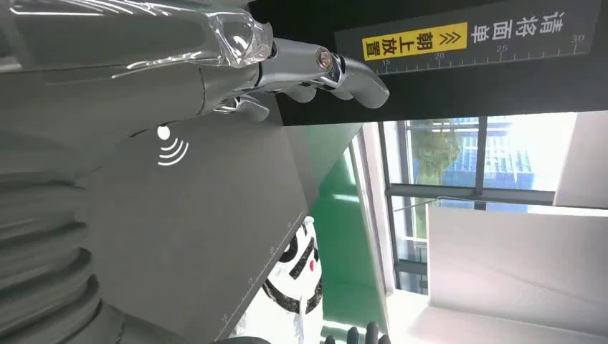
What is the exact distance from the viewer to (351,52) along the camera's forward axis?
318 mm
